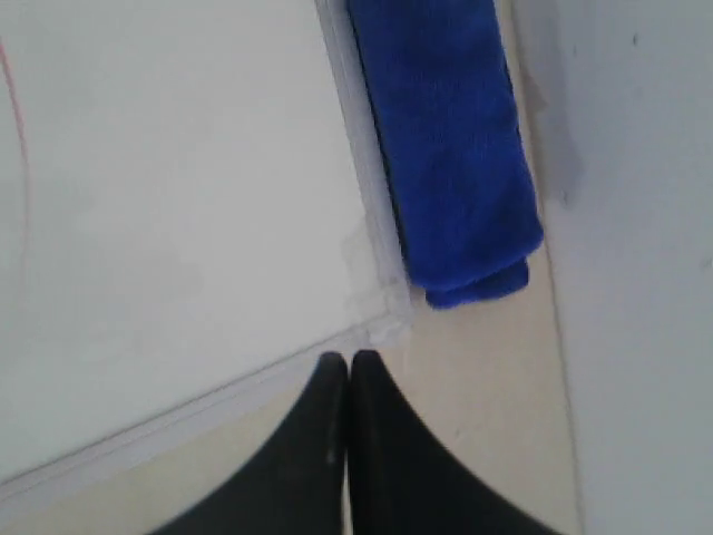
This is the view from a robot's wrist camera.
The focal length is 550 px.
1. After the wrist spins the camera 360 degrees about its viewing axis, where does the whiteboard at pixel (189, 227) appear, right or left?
left
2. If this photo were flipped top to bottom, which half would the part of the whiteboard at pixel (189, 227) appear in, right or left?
left
